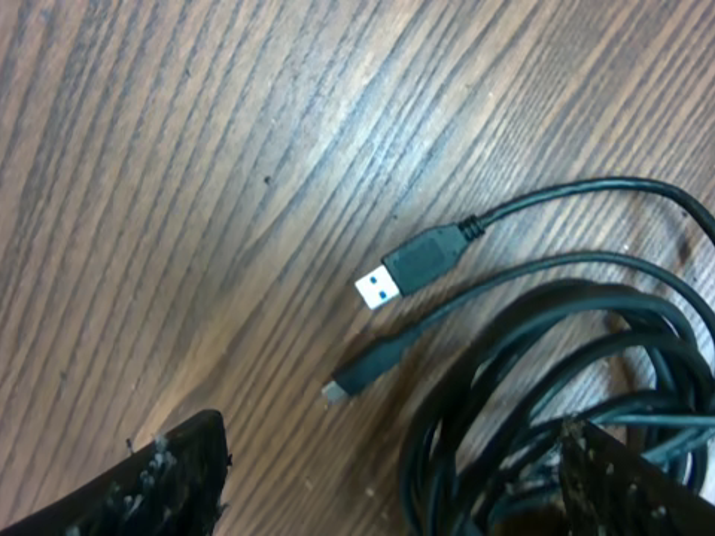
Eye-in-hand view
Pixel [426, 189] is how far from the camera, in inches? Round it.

About 7in.

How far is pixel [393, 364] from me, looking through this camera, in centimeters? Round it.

About 17cm.

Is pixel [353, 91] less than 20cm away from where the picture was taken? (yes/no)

Yes.

